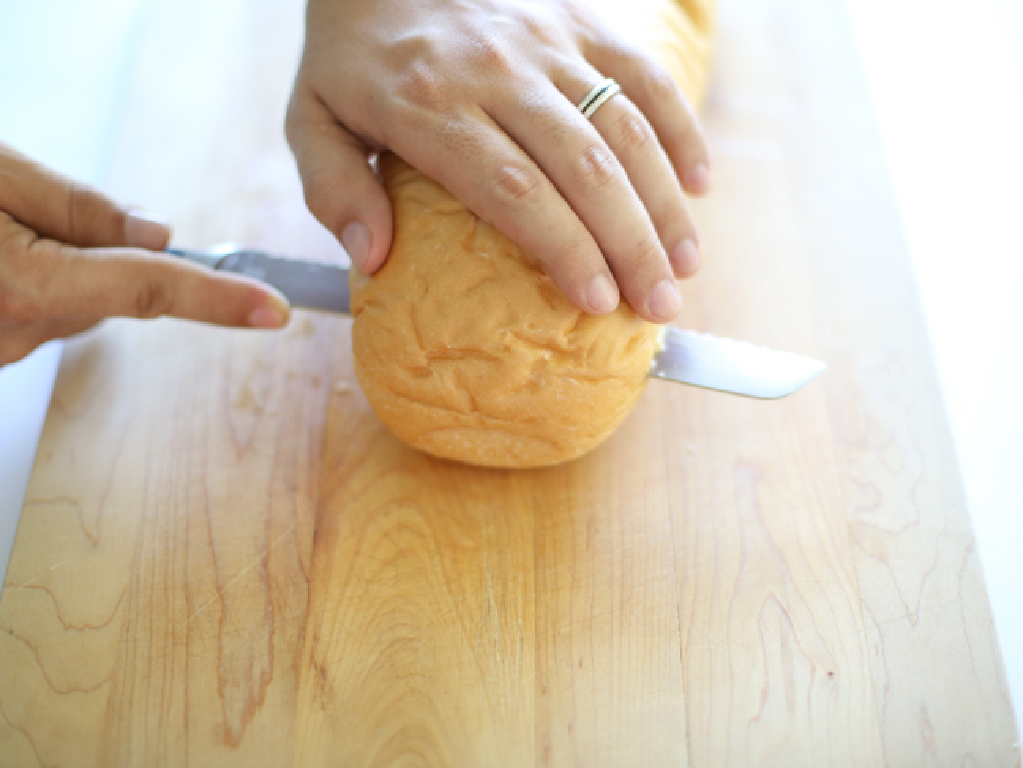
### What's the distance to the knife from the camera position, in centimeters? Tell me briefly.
The knife sits about 42.0 centimetres away.

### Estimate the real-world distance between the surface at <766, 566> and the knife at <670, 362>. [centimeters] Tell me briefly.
It's about 8.1 centimetres.

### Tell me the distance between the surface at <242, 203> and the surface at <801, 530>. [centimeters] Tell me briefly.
roughly 27.6 centimetres

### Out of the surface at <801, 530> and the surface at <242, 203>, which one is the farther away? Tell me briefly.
The surface at <242, 203> is further away.

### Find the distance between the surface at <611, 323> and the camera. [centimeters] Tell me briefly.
I'd say 38.7 centimetres.

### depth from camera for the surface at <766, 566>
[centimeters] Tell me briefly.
It's 41.5 centimetres away.

